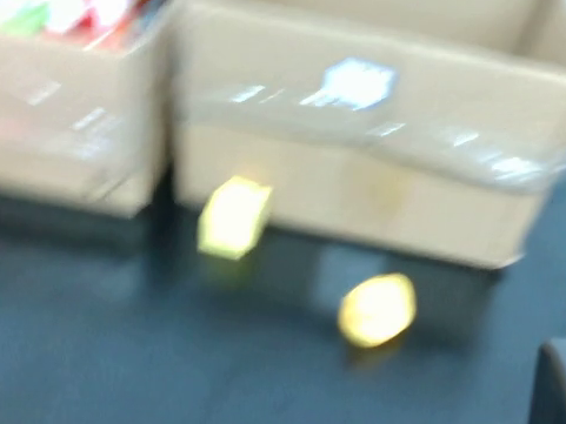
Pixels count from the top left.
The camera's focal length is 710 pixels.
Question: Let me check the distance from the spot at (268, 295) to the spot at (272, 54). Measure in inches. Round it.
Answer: I'd say 7 inches.

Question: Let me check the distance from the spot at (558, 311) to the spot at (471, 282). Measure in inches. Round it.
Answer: I'd say 3 inches.

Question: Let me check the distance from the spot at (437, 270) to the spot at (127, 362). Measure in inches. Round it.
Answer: I'd say 10 inches.

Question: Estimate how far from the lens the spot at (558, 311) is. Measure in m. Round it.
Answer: The camera is 0.55 metres from the spot at (558, 311).

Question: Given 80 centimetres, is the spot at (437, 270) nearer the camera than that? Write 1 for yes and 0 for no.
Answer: 1

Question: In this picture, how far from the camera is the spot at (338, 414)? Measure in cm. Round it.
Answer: About 47 centimetres.

